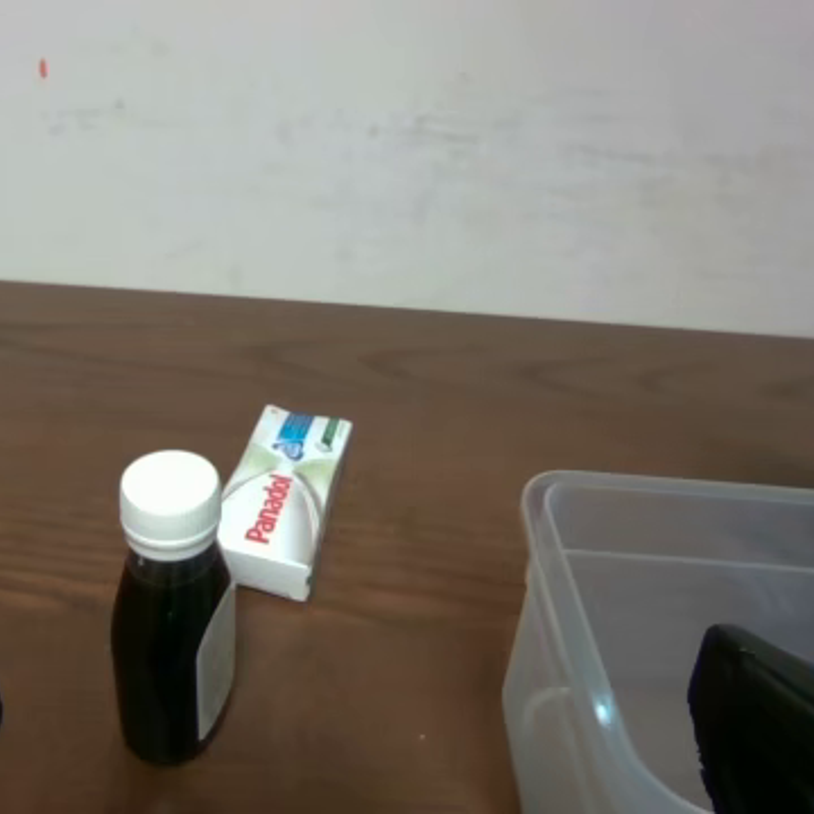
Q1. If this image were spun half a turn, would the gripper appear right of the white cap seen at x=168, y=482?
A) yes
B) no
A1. B

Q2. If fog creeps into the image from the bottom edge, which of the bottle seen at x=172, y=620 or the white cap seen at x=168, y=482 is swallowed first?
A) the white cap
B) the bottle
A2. B

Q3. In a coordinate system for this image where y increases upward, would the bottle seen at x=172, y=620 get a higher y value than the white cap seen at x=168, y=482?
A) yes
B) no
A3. B

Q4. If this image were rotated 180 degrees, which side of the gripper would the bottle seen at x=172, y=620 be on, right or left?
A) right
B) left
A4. A

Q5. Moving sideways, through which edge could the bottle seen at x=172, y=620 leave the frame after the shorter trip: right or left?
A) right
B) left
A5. B

